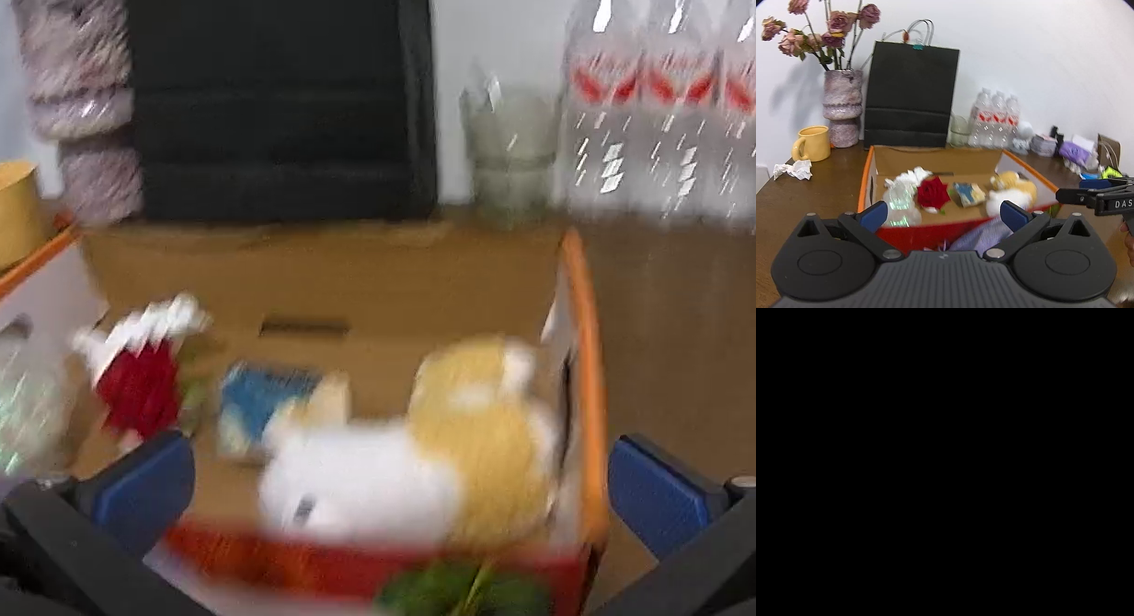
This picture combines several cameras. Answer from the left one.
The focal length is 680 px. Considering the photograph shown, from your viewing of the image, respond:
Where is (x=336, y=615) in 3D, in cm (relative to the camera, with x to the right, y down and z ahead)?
(-1.5, 10.3, 21.3)

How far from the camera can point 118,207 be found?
2.109 feet

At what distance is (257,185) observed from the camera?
0.56 m

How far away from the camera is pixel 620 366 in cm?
38.4

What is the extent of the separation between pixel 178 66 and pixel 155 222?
0.482ft

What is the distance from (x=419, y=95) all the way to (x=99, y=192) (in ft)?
1.08

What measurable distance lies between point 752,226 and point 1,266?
2.249 ft

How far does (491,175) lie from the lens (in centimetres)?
57.0

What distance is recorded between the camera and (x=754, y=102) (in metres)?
0.47

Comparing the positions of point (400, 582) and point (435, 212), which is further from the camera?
point (435, 212)

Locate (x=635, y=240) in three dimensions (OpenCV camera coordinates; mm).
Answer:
(211, -55, 535)

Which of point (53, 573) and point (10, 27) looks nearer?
point (53, 573)

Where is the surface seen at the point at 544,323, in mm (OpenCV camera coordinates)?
(99, 10, 404)

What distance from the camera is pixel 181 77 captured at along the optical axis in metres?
0.54

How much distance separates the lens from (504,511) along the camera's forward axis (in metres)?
0.25

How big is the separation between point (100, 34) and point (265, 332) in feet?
1.11

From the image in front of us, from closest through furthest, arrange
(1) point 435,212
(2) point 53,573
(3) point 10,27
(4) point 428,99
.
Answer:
(2) point 53,573, (4) point 428,99, (1) point 435,212, (3) point 10,27

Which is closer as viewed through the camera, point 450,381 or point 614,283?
point 450,381

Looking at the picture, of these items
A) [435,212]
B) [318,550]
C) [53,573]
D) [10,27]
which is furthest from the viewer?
[10,27]

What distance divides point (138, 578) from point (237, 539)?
0.15m

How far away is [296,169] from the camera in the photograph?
0.55 metres

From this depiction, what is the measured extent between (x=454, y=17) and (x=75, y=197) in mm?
408

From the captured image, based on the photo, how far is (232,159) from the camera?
1.844 feet
